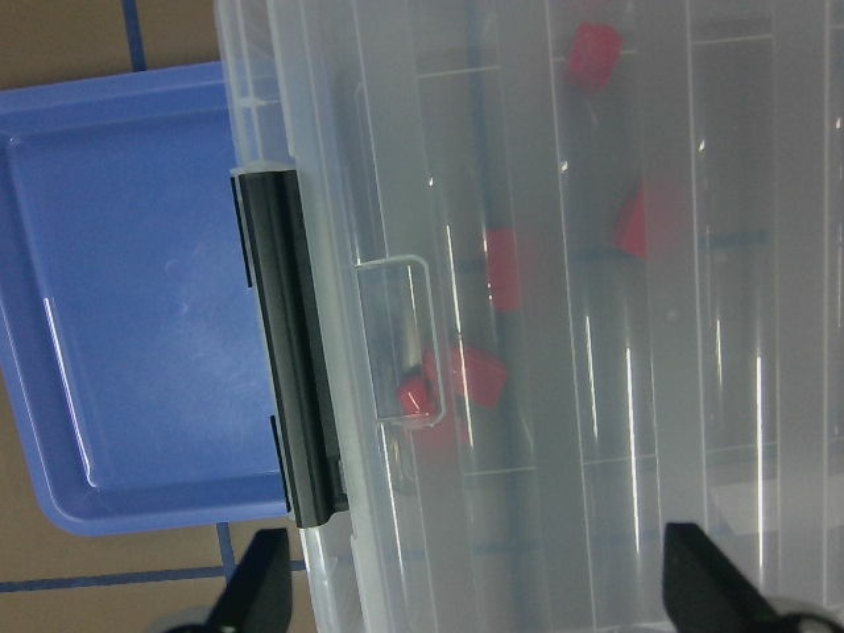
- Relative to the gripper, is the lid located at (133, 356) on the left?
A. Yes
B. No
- A
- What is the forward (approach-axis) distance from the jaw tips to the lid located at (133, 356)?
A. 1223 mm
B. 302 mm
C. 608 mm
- B
